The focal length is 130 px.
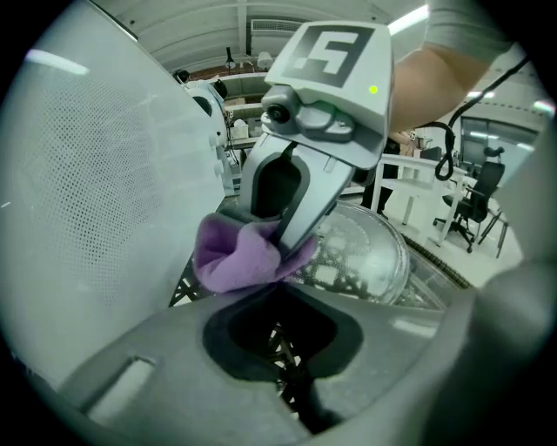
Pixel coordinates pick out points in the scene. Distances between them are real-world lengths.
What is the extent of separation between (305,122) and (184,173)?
0.174 m

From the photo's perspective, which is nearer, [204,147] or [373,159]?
[373,159]

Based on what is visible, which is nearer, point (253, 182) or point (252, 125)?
point (253, 182)

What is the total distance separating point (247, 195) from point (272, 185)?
0.098 feet

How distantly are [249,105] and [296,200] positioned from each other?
1748 mm

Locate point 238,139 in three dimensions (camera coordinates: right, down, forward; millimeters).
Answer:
(-465, -949, 1381)

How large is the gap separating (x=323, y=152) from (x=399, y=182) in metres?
1.179

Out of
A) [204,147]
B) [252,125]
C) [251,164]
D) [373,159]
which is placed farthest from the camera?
[252,125]

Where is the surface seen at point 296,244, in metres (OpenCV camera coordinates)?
(0.017, 0.023, 0.123)

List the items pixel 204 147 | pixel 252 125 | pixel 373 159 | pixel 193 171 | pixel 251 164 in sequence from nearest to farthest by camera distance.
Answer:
1. pixel 373 159
2. pixel 251 164
3. pixel 193 171
4. pixel 204 147
5. pixel 252 125

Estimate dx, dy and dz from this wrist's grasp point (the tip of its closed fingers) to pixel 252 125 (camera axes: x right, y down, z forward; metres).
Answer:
(-0.310, -1.180, 1.236)

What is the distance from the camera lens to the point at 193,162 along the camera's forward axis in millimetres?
194

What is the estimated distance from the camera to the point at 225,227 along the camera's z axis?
0.103 metres

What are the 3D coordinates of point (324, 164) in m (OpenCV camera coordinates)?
(0.042, -0.051, 0.111)

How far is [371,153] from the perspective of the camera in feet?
0.304

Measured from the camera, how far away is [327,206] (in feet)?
0.369

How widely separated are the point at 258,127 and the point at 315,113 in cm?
165.5

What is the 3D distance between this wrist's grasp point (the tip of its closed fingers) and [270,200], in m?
0.087

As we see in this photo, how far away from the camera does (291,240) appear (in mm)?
123

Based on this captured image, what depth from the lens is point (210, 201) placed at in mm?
258

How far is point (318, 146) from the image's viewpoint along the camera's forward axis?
10.9cm

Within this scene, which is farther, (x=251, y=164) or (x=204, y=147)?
(x=204, y=147)

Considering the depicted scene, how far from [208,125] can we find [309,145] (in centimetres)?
31.4

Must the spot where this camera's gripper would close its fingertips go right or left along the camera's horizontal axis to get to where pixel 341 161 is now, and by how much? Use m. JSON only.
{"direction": "right", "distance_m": 0.049}

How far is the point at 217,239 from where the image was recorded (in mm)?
101

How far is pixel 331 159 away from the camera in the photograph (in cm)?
10.9
